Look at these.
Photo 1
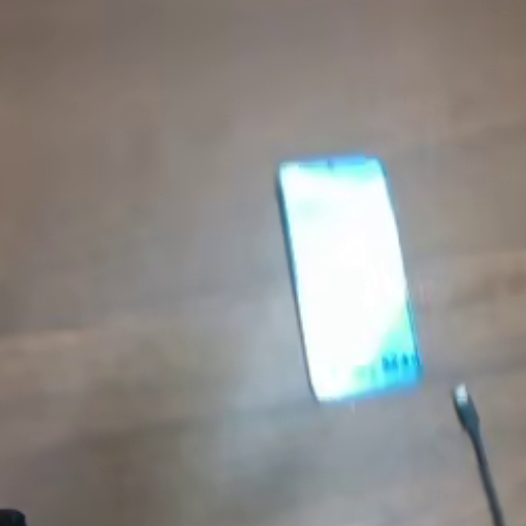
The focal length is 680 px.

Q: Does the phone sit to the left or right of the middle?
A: right
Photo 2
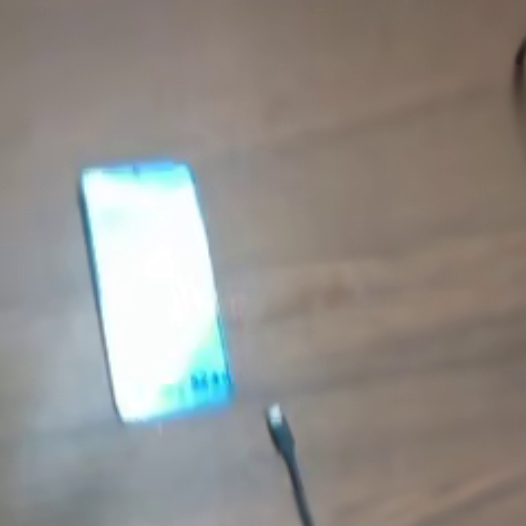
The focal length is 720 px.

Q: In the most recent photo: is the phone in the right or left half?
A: left
